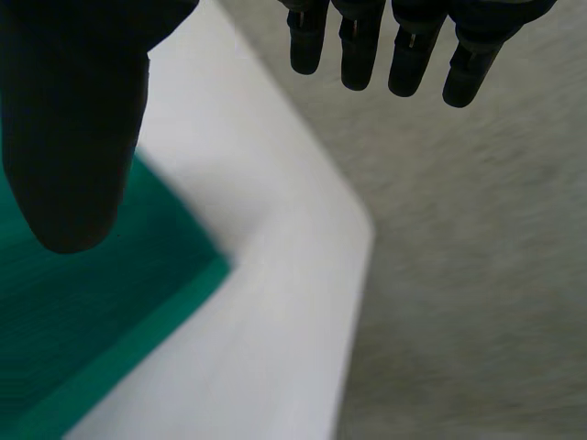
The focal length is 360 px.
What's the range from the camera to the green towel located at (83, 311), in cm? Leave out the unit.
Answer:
18.7
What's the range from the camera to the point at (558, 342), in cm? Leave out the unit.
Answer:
65.8
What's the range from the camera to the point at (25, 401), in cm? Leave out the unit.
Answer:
14.4
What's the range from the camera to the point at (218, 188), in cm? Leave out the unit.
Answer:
34.0
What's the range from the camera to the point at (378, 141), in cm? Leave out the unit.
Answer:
59.5
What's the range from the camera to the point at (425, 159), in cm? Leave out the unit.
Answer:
58.6
